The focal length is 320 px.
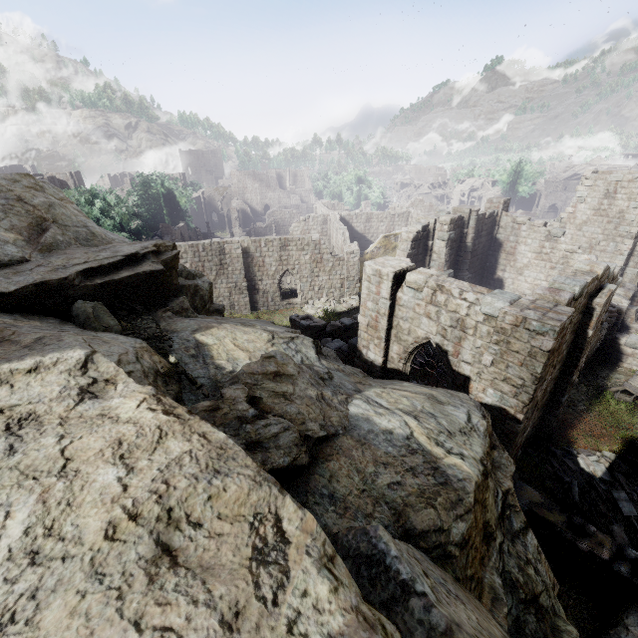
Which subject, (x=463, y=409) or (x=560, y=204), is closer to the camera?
(x=463, y=409)

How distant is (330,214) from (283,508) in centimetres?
3580

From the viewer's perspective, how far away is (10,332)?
327 centimetres

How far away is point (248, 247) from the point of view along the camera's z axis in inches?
1046

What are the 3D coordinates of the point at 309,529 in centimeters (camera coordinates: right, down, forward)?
(-6, 129, 195)

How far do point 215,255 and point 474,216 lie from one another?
65.2 feet

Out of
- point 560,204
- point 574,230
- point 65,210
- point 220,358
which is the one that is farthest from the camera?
point 560,204

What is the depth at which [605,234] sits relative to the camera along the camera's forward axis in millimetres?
24297

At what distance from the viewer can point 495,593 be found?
13.8 ft

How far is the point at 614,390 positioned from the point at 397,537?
1828cm

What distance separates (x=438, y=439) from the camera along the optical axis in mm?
4871

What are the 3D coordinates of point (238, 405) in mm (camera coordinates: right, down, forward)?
(-1131, 1215, 4496)

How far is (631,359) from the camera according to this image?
1781cm

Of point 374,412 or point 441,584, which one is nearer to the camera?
point 441,584

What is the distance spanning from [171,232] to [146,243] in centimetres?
3248

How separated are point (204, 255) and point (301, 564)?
88.9ft

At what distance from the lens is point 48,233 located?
29.2 ft

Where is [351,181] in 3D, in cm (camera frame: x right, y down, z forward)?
(753, -3188, 7419)

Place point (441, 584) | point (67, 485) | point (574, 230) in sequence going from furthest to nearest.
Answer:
1. point (574, 230)
2. point (441, 584)
3. point (67, 485)

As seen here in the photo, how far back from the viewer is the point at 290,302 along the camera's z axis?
29.3m

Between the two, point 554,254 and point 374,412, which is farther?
point 554,254

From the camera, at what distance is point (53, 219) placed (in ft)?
32.4

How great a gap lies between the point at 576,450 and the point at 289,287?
88.0ft
